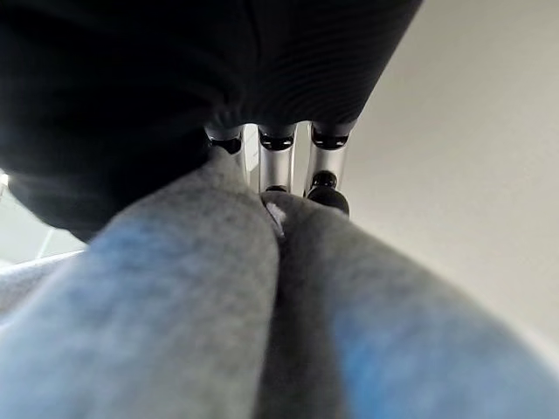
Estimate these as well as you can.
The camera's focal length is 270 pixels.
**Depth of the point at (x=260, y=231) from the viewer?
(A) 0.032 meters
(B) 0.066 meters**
B

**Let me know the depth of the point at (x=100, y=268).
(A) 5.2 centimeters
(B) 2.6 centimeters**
A

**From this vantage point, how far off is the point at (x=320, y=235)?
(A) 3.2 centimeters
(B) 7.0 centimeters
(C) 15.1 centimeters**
B

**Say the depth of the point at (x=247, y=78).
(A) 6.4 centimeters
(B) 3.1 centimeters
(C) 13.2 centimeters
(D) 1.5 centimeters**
A

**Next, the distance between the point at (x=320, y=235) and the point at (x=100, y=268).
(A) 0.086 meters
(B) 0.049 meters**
B

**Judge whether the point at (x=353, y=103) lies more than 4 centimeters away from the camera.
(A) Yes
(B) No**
A

